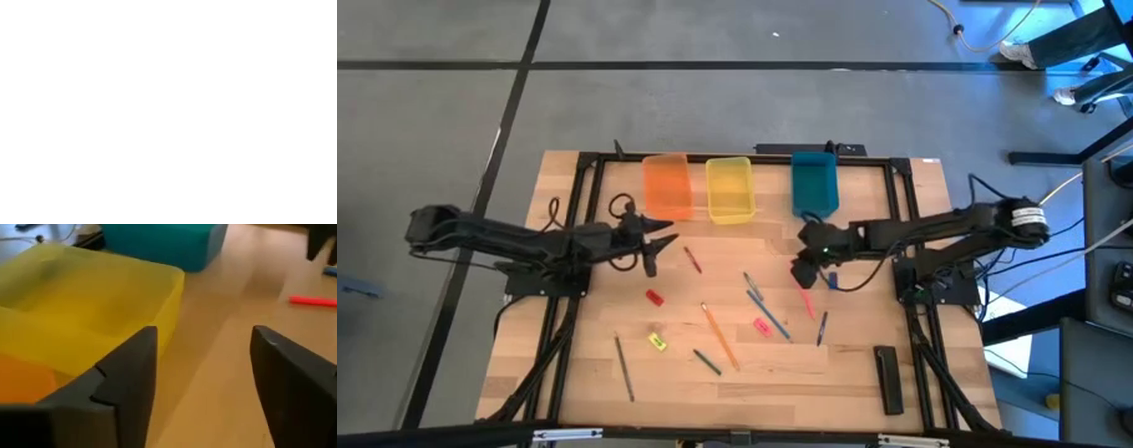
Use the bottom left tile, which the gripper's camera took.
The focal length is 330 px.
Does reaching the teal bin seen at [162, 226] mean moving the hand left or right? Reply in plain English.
Left, as far as I can tell.
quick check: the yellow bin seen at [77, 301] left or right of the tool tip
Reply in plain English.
Left, that's it.
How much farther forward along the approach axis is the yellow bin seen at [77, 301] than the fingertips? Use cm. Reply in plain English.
Roughly 27.2 cm.
